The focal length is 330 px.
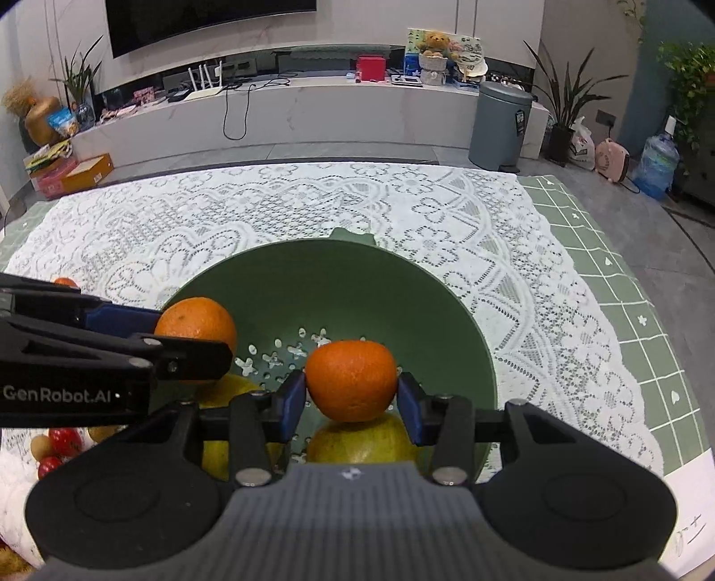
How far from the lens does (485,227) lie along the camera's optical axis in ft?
1.23

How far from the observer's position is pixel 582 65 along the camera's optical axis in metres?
1.06

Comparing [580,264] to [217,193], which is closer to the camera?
[580,264]

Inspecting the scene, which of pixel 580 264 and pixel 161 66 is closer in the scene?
pixel 580 264

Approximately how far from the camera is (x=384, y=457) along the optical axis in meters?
0.15

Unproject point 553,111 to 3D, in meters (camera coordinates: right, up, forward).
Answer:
(1.134, 1.058, 1.406)

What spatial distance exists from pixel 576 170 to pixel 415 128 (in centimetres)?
98.5

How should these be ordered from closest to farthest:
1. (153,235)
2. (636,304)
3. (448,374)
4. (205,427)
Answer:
(205,427) < (448,374) < (636,304) < (153,235)

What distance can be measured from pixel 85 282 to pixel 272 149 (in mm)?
1385

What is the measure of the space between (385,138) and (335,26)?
2.237 feet

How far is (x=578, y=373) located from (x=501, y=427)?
22.5cm

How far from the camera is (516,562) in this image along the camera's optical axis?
0.03m

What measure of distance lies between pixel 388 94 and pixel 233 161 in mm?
803

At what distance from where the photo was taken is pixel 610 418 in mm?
207

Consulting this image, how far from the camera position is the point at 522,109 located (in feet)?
3.68

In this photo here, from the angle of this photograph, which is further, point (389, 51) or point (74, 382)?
point (389, 51)

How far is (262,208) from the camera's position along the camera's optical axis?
0.40m

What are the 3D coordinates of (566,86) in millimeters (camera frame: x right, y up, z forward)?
(1165, 1159, 1252)

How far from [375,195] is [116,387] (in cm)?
39.0

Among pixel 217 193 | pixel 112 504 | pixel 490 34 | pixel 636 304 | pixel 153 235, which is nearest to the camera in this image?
pixel 112 504

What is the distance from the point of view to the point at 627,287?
0.31m

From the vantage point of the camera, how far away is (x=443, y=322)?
19.7cm

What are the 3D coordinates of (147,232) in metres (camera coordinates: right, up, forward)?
(-0.270, 0.090, 0.378)
